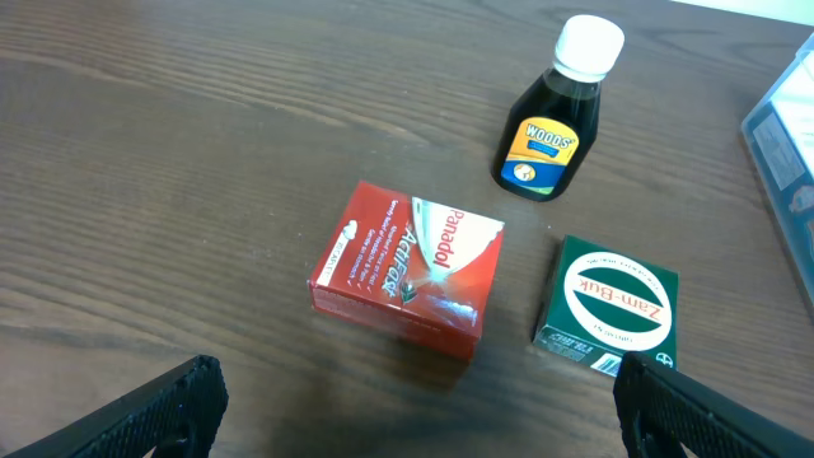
Poking the green Zam-Buk box at pixel (608, 316) so it moves away from the image's vertical centre line: left or right side?
1) right 2) left
2

Is the bottle at pixel (550, 131) closest to the left or right edge of the photo?
1) right 2) left
1

Moving your eyes upward from the bottom of the picture, which do you hit first: the smooth white cap at pixel (592, 37) or the bottle at pixel (550, 131)?
1) the smooth white cap 2) the bottle
2

